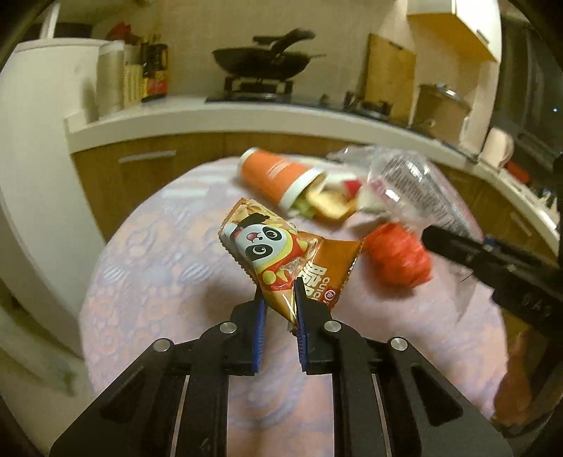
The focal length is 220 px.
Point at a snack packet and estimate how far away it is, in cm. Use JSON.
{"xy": [268, 246], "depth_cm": 11.5}
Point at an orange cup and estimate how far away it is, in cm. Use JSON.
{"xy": [280, 178], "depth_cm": 27.5}
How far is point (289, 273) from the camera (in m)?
0.110
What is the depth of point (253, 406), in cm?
11.9
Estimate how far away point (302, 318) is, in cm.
8.5
